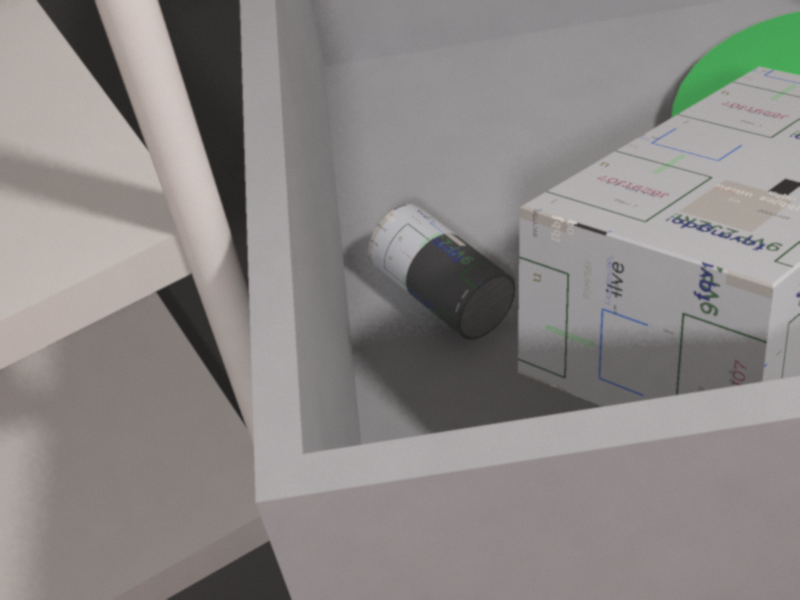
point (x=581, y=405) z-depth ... 55 cm
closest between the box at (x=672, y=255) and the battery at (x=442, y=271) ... the box
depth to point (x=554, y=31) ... 72 cm
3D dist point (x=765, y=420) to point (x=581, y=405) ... 22 cm
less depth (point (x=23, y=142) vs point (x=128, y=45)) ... point (x=128, y=45)
